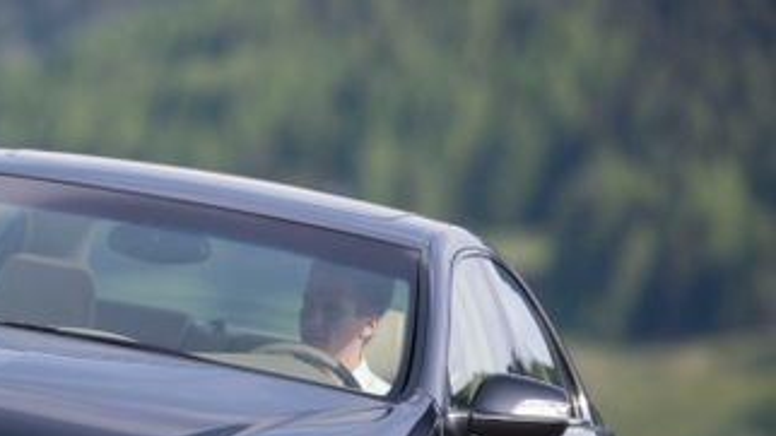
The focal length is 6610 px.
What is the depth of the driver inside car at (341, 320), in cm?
1829.7
